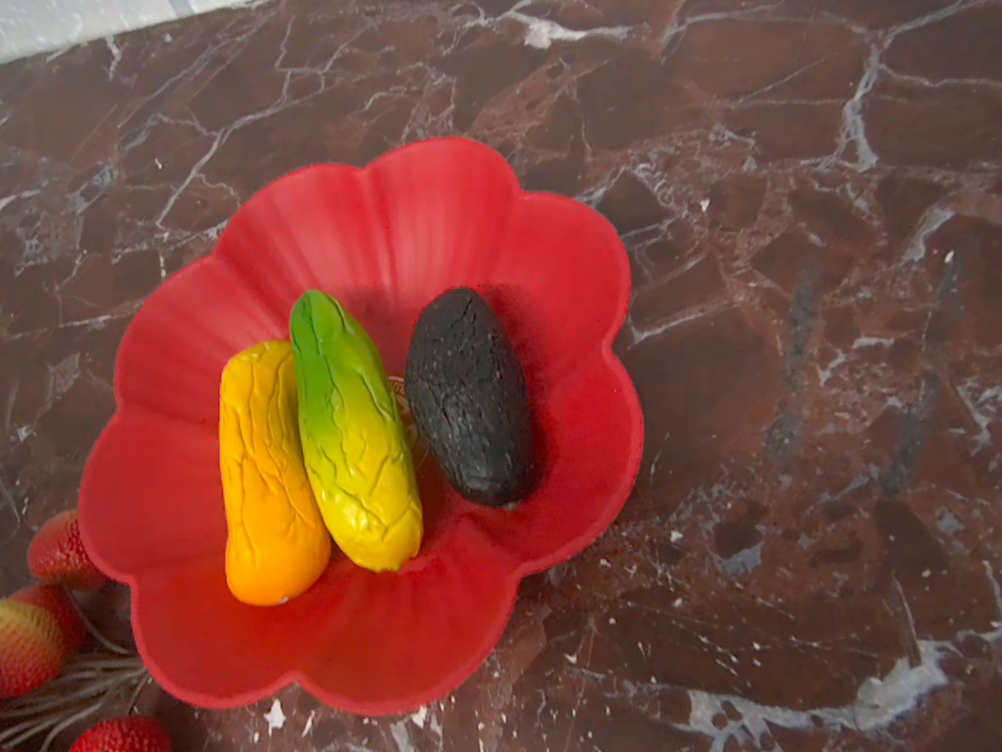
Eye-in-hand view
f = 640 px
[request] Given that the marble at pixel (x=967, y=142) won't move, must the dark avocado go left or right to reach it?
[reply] right
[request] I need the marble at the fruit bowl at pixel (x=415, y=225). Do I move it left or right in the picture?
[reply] left
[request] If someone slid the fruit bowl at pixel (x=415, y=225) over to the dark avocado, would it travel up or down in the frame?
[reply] down
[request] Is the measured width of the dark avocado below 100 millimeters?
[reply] yes
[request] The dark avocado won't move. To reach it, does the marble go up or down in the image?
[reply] down
